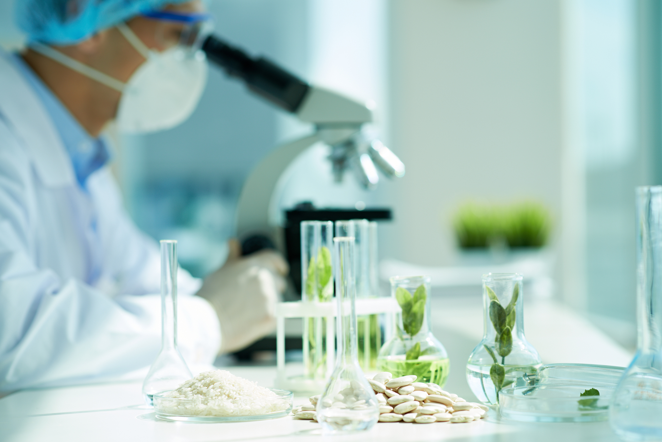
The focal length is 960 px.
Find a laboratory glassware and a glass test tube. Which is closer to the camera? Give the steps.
Laboratory glassware: at (347, 372), depth ~ 63.5 cm
Glass test tube: at (316, 293), depth ~ 78.3 cm
Depths: 63.5 < 78.3
Closer: laboratory glassware
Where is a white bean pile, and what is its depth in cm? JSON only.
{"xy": [411, 402], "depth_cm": 66.9}
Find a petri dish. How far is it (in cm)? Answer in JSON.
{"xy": [193, 408], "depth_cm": 67.6}
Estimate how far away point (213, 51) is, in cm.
109.4
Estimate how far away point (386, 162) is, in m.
0.96
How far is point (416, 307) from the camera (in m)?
0.73
